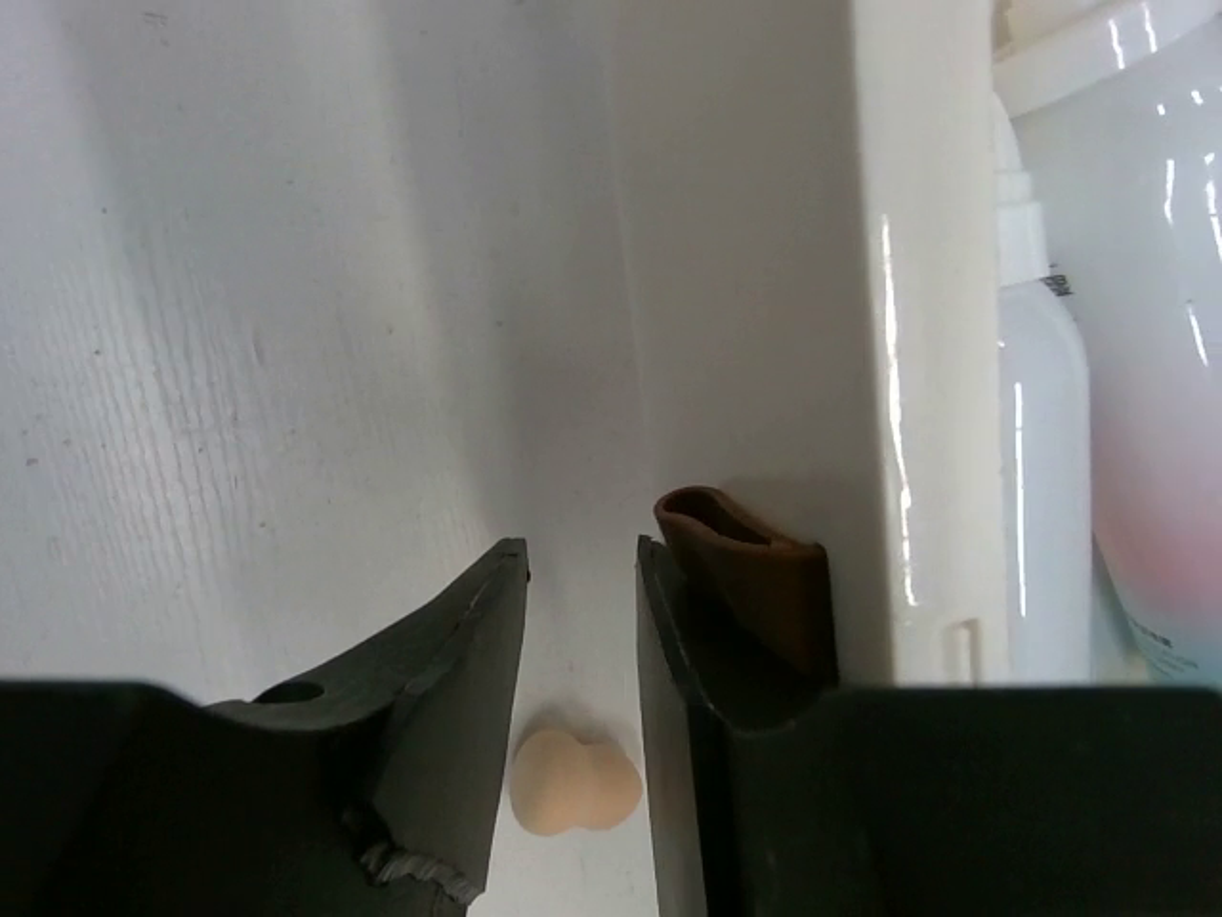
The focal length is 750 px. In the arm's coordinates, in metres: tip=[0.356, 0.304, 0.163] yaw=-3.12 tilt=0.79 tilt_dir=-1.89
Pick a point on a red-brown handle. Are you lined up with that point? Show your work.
Red-brown handle: at (749, 574)
Going straight down, the gripper lands at: (473, 456)
Gap right in the picture ≈ 0.005 m
Gap up in the picture ≈ 0.012 m, ignoring height (the point only appears below the landing spot because of the viewpoint)
Picture right, in the arm's axes = (cos(yaw), sin(yaw)) = (cos(-3.12), sin(-3.12)) = (-1.000, -0.022)
Picture up, in the arm's axes = (-sin(yaw), cos(yaw)) = (0.022, -1.000)
Move = gap right · picture right + gap up · picture up = 0.005 · (-1.000, -0.022) + 0.012 · (0.022, -1.000) = (-0.005, -0.012) m
New position = tip + move = (0.356, 0.304) + (-0.005, -0.012) = (0.351, 0.292) m
Length of the move = √((-0.005)² + (-0.012)²) = 0.013 m
Lined up (within 0.02 m)? 0.013 < 0.02, so yes
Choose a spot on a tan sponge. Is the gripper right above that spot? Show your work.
Tan sponge: at (573, 782)
Going straight down, the gripper lands at: (473, 456)
Gap right in the picture ≈ 0.032 m
Gap up in the picture ≈ -0.125 m
Picture right, in the arm's axes = (cos(yaw), sin(yaw)) = (cos(-3.12), sin(-3.12)) = (-1.000, -0.022)
Picture up, in the arm's axes = (-sin(yaw), cos(yaw)) = (0.022, -1.000)
Move = gap right · picture right + gap up · picture up = 0.032 · (-1.000, -0.022) + (-0.125) · (0.022, -1.000) = (-0.035, 0.124) m
New position = tip + move = (0.356, 0.304) + (-0.035, 0.124) = (0.321, 0.428) m
Length of the move = √((-0.035)² + 0.124²) = 0.129 m
Lined up (within 0.02 m)? 0.129 ≥ 0.02, so no
